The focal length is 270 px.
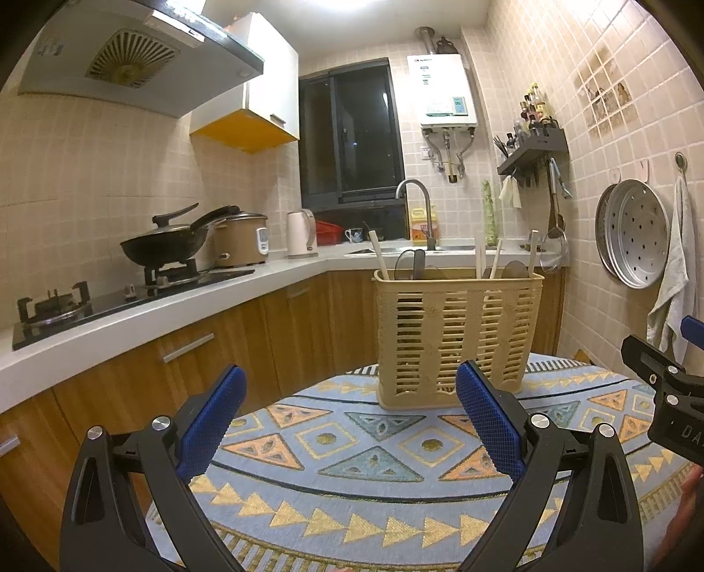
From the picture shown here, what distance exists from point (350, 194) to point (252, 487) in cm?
168.2

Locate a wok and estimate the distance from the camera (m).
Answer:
(165, 247), 0.627 m

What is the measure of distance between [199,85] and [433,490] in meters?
1.25

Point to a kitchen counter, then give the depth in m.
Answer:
(176, 304), 0.423 m

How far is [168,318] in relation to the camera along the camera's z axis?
0.40m

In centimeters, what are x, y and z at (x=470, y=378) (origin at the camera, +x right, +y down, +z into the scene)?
(4.6, 3.3, 9.4)

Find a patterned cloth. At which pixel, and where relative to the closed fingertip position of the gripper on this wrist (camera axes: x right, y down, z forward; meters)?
(374,462), offset (0.020, 0.114, 0.071)

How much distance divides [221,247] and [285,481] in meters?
1.11

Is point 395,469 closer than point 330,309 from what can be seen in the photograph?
Yes

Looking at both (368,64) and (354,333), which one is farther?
(368,64)

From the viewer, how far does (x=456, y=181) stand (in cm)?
140.9

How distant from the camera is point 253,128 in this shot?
3.578 ft

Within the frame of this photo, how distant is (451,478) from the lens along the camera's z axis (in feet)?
0.56

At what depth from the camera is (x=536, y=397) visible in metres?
0.25

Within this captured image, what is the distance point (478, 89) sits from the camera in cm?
114.3

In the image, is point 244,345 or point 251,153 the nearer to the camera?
point 244,345

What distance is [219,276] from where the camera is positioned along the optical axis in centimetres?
68.5

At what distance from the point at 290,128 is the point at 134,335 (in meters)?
1.32

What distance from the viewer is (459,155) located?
4.401 ft

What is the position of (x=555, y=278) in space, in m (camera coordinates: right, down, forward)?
(0.820, -0.054, 0.866)

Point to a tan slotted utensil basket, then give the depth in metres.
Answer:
(456,339), 0.254 metres
